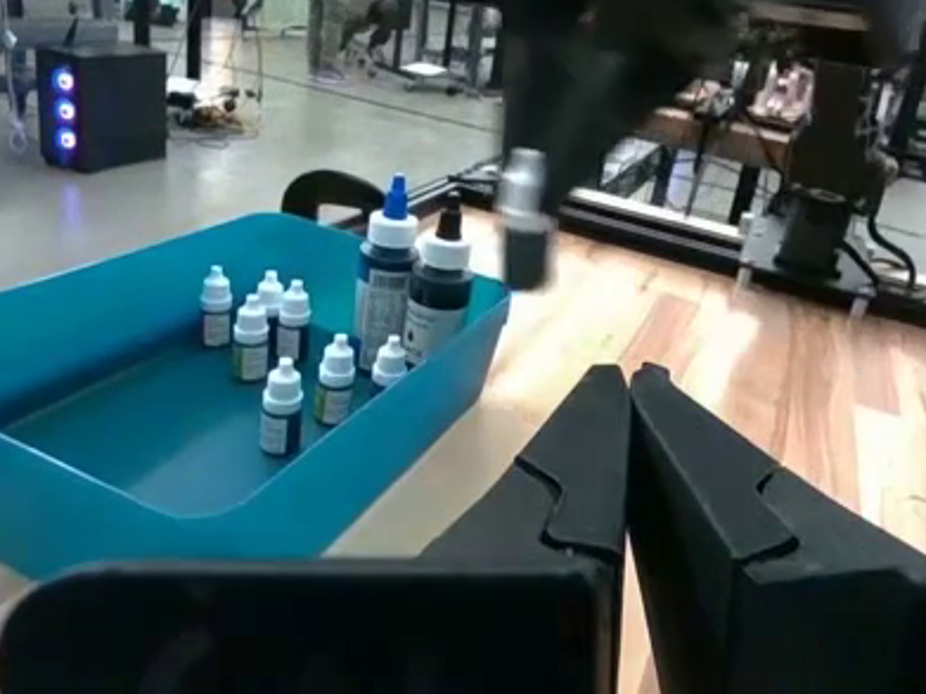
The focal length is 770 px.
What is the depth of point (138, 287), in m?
0.427
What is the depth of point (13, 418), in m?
0.369
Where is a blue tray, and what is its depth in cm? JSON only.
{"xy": [55, 418], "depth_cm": 37.9}
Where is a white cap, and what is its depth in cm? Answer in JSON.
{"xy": [271, 290], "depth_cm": 45.6}
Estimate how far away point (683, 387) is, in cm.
54.1
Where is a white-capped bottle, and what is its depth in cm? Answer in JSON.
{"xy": [283, 394], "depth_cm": 37.6}
